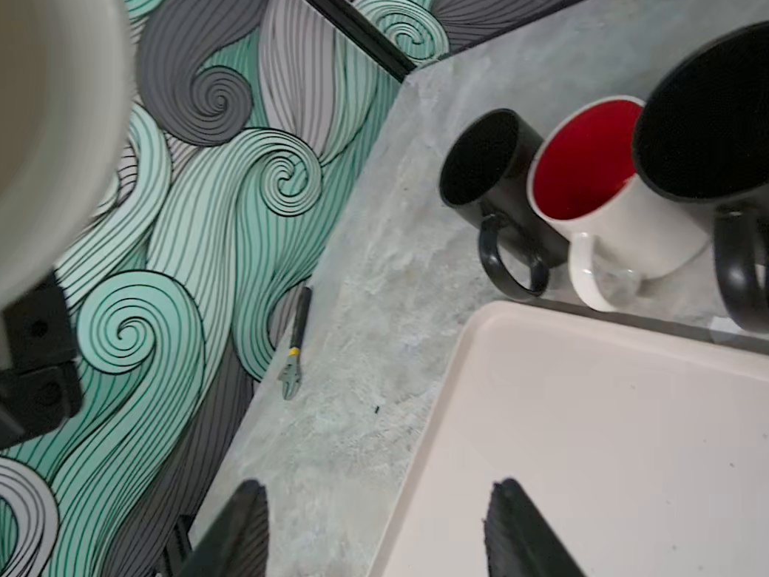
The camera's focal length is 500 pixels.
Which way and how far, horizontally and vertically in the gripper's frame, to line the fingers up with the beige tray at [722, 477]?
Right 0.170 meters / down 0.126 meters

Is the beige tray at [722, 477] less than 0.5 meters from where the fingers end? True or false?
True

